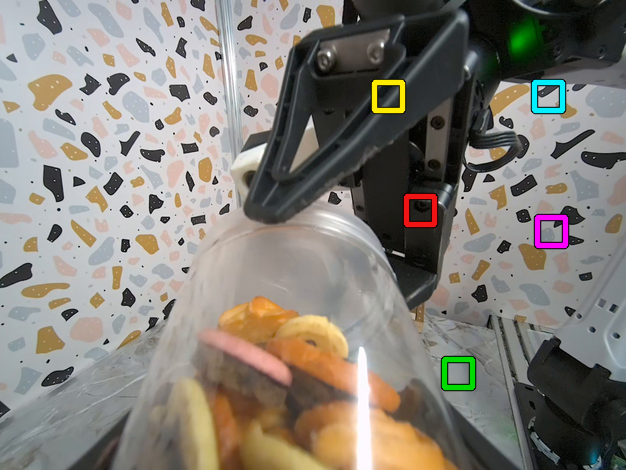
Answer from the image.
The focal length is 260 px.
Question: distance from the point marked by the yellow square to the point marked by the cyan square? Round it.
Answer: 0.64 m

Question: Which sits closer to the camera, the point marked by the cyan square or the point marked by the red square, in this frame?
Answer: The point marked by the red square

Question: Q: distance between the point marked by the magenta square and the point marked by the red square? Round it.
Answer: 0.61 m

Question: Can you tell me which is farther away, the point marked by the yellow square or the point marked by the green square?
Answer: The point marked by the green square

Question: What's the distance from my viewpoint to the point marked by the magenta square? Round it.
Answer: 0.58 m

